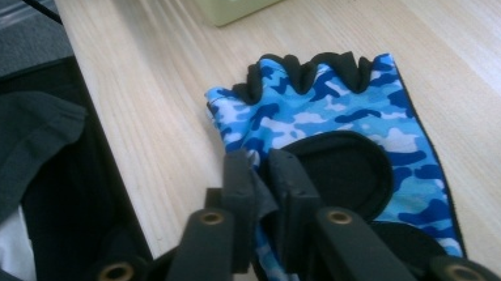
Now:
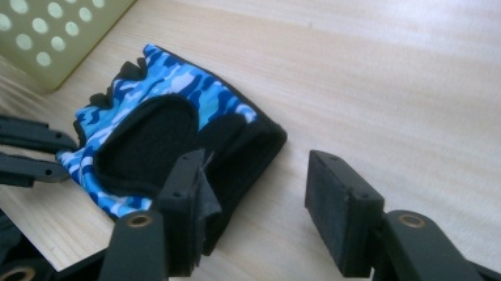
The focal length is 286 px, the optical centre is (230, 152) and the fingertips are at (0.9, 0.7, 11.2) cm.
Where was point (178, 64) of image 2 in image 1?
[405, 112]
